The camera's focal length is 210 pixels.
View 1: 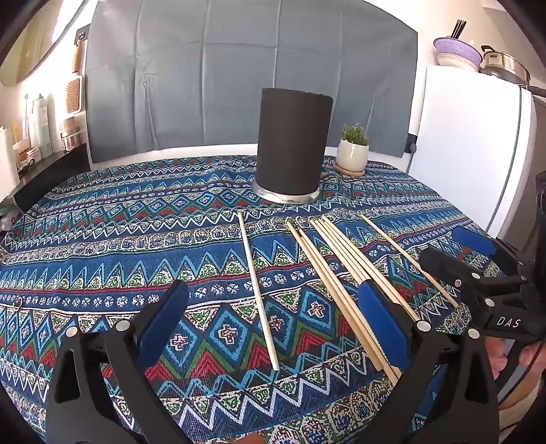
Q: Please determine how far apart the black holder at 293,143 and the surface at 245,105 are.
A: 355 mm
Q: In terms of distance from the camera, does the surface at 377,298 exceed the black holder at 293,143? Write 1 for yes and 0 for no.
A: 0
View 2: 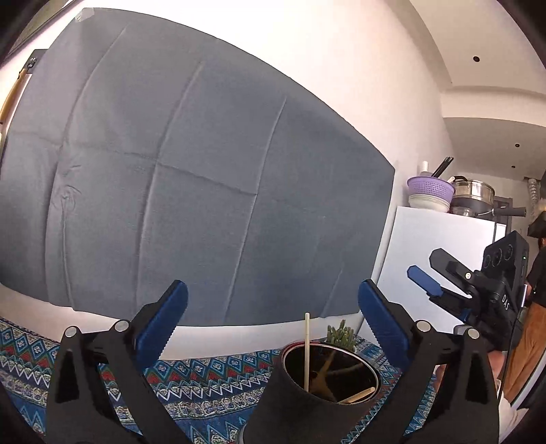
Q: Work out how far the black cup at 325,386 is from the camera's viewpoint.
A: 187 mm
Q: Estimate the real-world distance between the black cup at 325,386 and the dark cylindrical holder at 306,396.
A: 103 mm
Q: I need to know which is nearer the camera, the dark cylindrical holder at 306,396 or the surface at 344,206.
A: the dark cylindrical holder at 306,396
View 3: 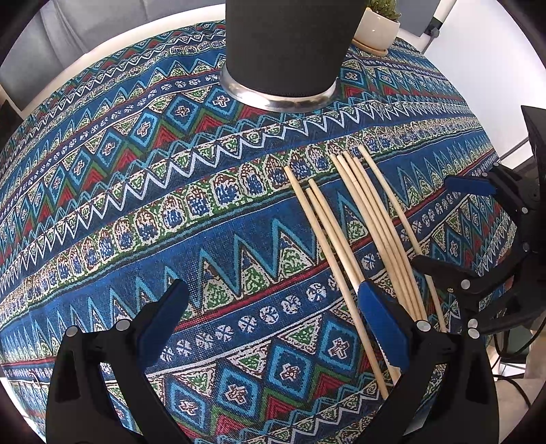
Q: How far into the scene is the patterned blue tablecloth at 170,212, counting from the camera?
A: 125 mm
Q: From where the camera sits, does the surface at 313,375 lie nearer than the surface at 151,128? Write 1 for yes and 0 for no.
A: 1
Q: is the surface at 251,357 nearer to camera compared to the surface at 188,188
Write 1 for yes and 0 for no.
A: 1
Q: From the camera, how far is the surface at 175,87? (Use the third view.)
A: 154 mm
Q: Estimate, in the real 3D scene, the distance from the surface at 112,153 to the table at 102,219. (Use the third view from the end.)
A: 400 mm
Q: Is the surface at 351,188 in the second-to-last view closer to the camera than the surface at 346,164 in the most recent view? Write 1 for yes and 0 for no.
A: 0
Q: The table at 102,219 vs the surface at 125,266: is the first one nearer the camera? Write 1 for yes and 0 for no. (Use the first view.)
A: 0
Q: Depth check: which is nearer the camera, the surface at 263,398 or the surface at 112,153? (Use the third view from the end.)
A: the surface at 263,398
